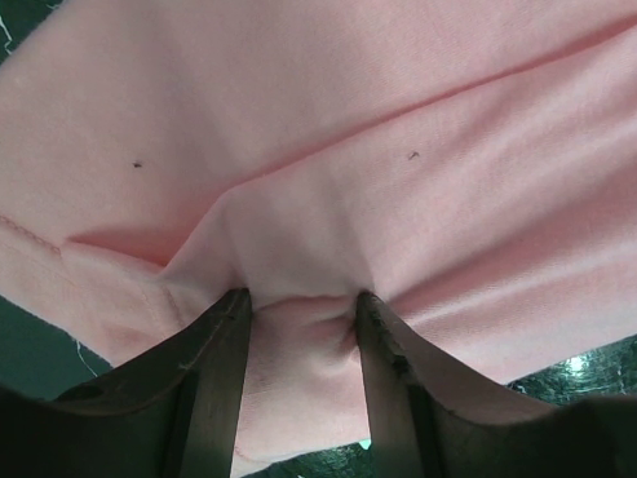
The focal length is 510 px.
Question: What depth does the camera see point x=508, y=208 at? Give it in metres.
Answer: 0.129

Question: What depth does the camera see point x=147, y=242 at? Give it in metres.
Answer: 0.136

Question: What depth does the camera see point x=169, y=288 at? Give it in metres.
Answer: 0.141

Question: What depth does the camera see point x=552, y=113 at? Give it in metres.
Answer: 0.113

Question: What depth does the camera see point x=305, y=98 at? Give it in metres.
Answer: 0.114

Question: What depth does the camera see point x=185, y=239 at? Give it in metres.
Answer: 0.135

